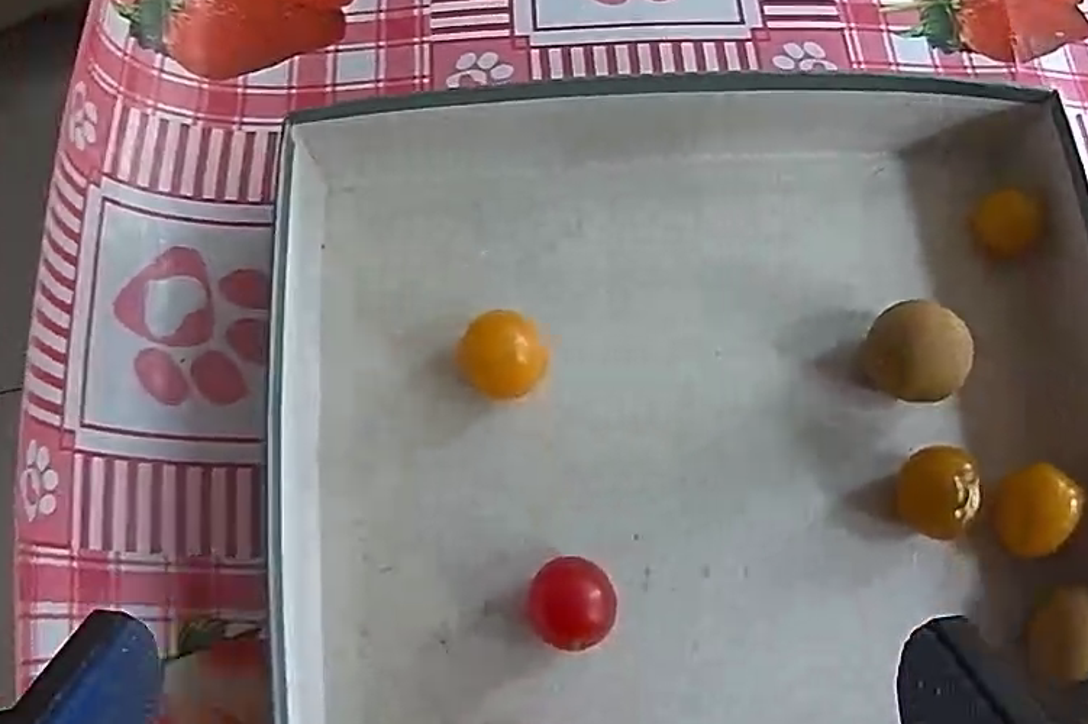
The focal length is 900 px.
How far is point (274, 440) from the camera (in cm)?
19.5
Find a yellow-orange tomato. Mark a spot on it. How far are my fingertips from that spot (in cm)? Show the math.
Where the fingertips would meet: at (522, 594), depth ≈ 13.1 cm
Yellow-orange tomato: at (503, 356), depth ≈ 21.3 cm
Forward = object depth - fingertip depth = 21.3 - 13.1 = 8.2 cm
Right of the fingertips ≈ -0.5 cm
Down from the fingertips ≈ -3.6 cm
Total distance = √(forward² + right² + down²) = √(8.2² + (-0.5)² + (-3.6)²) = 9.0 cm
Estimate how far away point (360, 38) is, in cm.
26.2
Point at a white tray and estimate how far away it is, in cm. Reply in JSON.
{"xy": [704, 245], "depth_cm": 23.4}
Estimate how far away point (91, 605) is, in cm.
19.5
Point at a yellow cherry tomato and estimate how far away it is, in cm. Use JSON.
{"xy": [1035, 507], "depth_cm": 19.4}
